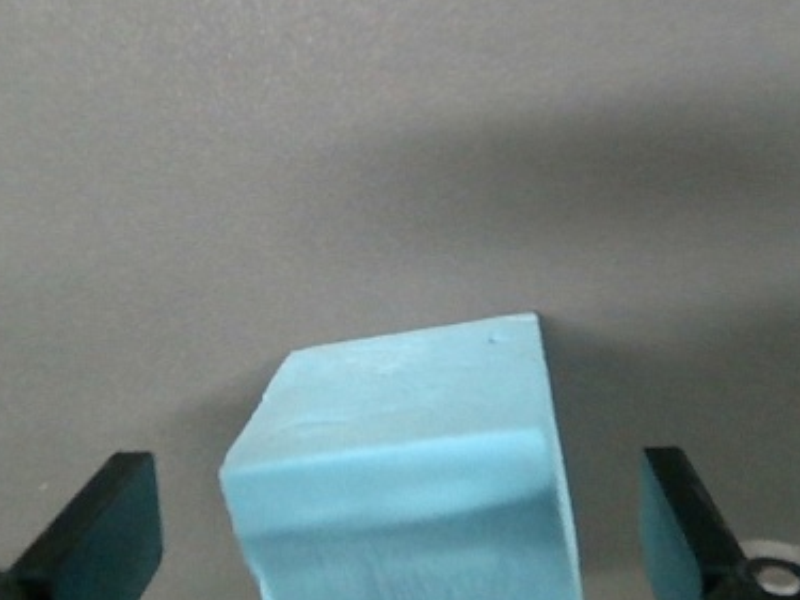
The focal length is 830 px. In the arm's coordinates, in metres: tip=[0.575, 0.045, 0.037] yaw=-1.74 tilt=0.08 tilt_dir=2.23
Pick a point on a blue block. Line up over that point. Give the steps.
Blue block: at (393, 479)
Where the gripper would land: (402, 503)
Gap right in the image ≈ 0.003 m
Gap up in the image ≈ 0.020 m
Image right, in the arm's axes = (cos(yaw), sin(yaw)) = (cos(-1.74), sin(-1.74)) = (-0.168, -0.986)
Image up, in the arm's axes = (-sin(yaw), cos(yaw)) = (0.986, -0.168)
Move = gap right * image right + gap up * image up = 0.003 * (-0.168, -0.986) + 0.020 * (0.986, -0.168) = (0.019, -0.006) m
Target = tip + move = (0.575, 0.045) + (0.019, -0.006) = (0.594, 0.039) m
Distance to move = sqrt(0.019^2 + (-0.006)^2) = 0.01992 m
Lined up before the move (within 0.02 m)? 0.01992 < 0.02, so yes
